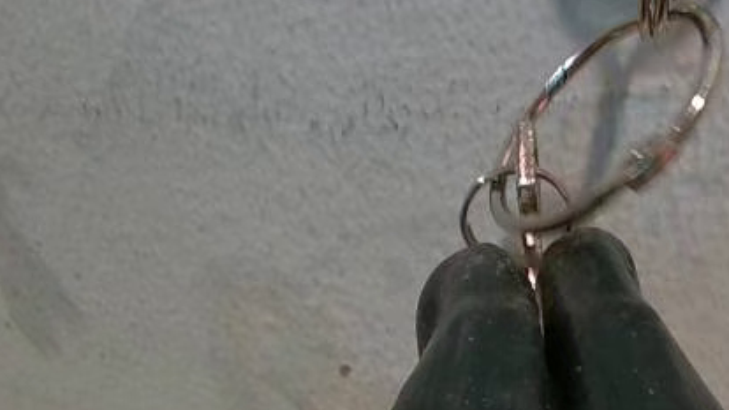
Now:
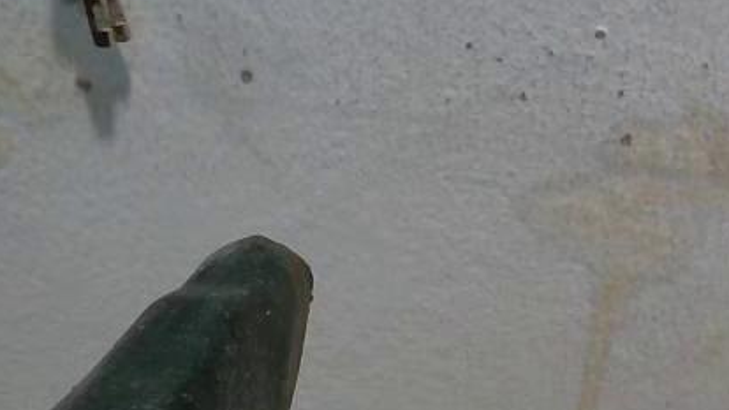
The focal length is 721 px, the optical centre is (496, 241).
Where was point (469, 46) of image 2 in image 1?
out of view
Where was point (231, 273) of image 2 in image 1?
on the gripper
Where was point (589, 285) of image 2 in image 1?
out of view
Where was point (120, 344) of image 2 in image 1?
on the gripper
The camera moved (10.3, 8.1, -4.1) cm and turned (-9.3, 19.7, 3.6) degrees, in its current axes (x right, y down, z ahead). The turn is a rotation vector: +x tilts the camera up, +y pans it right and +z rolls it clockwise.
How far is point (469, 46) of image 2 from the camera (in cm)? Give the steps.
Match in image 1: out of view, so can't triangulate
Depth by eye ≈ 19.5 cm
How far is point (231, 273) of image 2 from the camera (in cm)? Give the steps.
Match in image 1: it moves with the camera, so can't triangulate
Depth by eye ≈ 8.6 cm
